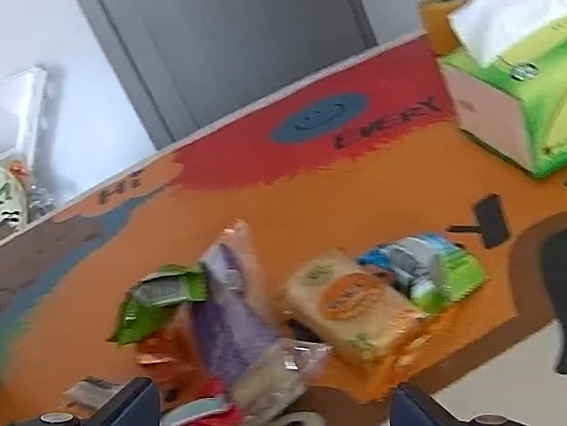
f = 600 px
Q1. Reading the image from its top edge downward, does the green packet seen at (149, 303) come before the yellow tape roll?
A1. no

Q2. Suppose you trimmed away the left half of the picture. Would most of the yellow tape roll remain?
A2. yes

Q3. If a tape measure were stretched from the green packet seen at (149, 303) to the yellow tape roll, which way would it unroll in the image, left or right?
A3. right

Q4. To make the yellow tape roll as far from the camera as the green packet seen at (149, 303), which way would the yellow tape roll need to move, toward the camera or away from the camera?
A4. toward the camera

